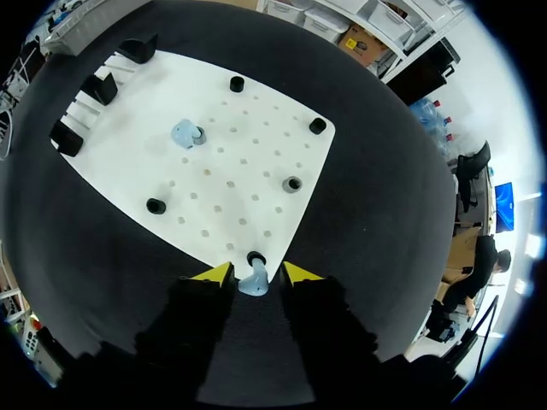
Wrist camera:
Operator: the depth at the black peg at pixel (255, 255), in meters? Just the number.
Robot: 0.118
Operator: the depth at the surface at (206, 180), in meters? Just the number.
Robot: 0.128
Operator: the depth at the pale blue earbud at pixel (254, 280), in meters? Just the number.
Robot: 0.094
